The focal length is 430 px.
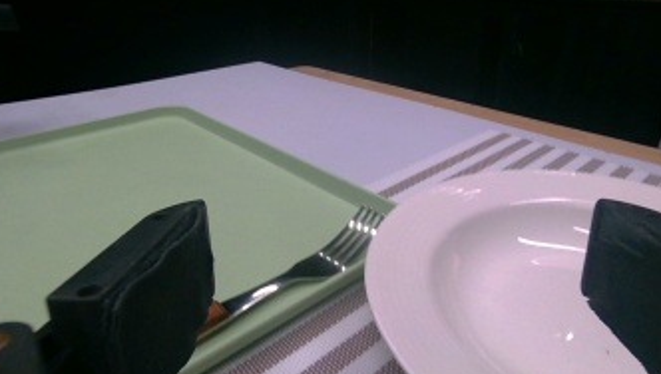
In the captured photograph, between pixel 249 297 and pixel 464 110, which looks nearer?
pixel 249 297

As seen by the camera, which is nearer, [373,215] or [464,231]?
[464,231]

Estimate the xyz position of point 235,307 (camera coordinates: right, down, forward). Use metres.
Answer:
(-0.047, 0.060, 0.218)

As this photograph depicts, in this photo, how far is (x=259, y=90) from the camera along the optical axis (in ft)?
2.066

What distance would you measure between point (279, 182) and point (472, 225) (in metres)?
0.165

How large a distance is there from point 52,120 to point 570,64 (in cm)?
200.9

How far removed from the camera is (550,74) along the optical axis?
6.196 feet

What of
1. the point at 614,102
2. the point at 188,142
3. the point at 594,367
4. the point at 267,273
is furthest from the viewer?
the point at 614,102

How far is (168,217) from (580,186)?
0.253 meters

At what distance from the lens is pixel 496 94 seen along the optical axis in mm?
1863

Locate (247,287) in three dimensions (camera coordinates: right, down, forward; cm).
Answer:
(-4.4, 5.4, 23.5)

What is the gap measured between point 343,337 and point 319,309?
0.075 ft

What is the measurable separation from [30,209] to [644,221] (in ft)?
1.210

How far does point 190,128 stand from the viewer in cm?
47.7

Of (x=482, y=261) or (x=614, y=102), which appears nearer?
(x=482, y=261)

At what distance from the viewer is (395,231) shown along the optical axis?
0.219 m

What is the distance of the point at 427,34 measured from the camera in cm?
175.3

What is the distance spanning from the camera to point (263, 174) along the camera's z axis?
365mm

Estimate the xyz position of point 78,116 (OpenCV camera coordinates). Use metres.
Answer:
(-0.306, -0.086, 0.546)

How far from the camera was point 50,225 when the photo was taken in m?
0.301

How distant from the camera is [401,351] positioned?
15.0 cm

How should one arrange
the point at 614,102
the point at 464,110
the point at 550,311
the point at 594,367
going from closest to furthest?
the point at 594,367 < the point at 550,311 < the point at 464,110 < the point at 614,102

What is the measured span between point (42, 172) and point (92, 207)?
0.337 feet
